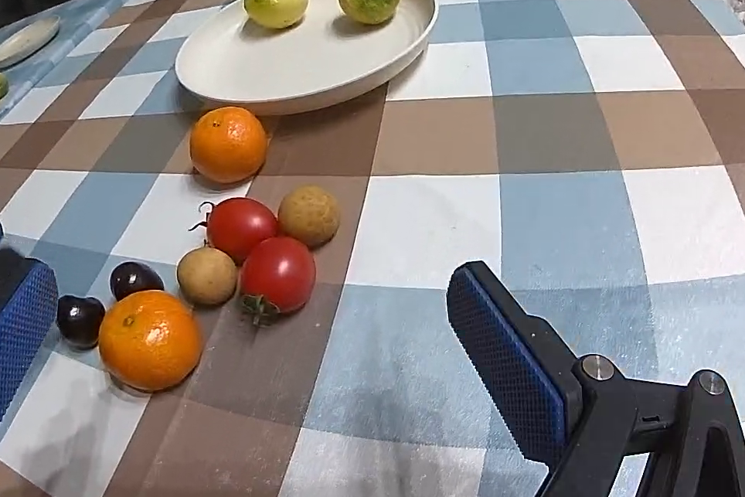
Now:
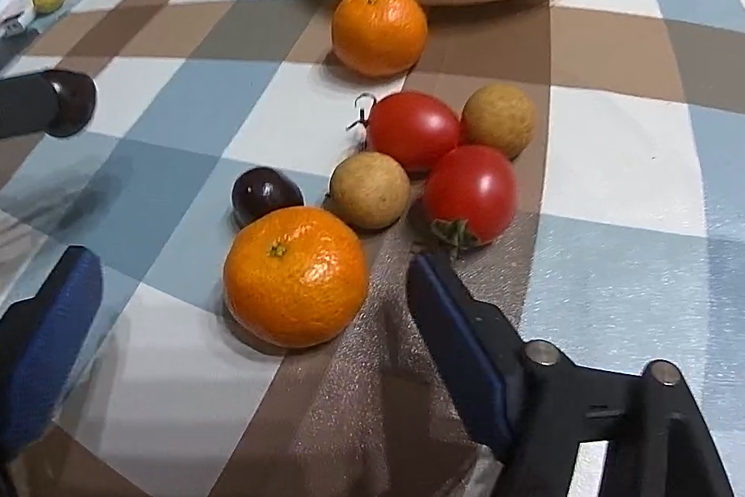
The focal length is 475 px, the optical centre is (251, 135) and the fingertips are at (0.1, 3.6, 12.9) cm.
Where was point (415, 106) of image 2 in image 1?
[240, 210]
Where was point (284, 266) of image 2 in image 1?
[131, 331]
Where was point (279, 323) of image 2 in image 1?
[132, 371]
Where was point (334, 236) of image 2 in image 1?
[166, 310]
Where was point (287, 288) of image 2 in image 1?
[132, 346]
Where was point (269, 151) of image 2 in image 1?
[144, 248]
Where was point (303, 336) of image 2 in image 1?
[152, 380]
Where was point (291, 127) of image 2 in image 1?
[162, 228]
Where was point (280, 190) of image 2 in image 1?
[142, 278]
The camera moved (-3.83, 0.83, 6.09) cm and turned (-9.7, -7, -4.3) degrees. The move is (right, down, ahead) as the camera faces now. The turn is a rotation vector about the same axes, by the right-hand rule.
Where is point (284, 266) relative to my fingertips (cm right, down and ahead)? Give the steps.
Same point in image 1: (131, 331)
Lens distortion: too large to triangulate
Depth: about 12.1 cm
Right of the camera: about 0.9 cm
Down from the camera: about 3.5 cm
From the fingertips = (right, down, depth) - fingertips = (0.9, 3.5, 12.1) - (0.1, 3.6, 12.9) = (0.8, -0.1, -0.8) cm
Between the fingers? yes
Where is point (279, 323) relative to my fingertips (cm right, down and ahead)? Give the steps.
Same point in image 1: (132, 371)
Lens distortion: too large to triangulate
Depth: about 11.9 cm
Right of the camera: about 0.7 cm
Down from the camera: about 5.0 cm
From the fingertips = (right, down, depth) - fingertips = (0.7, 5.0, 11.9) - (0.1, 3.6, 12.9) = (0.6, 1.4, -1.0) cm
Between the fingers? maybe
